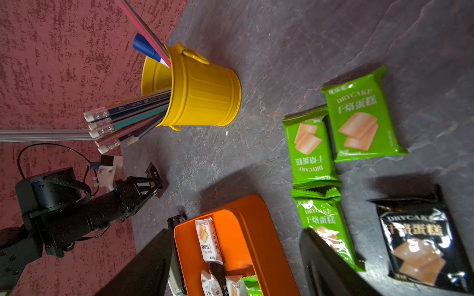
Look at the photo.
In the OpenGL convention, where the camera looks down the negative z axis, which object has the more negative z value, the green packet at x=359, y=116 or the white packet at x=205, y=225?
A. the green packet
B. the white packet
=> B.
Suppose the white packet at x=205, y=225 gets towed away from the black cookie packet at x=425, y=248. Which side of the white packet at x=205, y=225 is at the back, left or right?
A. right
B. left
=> A.
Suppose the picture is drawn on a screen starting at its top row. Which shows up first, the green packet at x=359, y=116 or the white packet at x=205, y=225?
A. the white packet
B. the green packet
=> B.
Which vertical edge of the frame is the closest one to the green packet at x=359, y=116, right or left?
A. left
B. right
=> B.
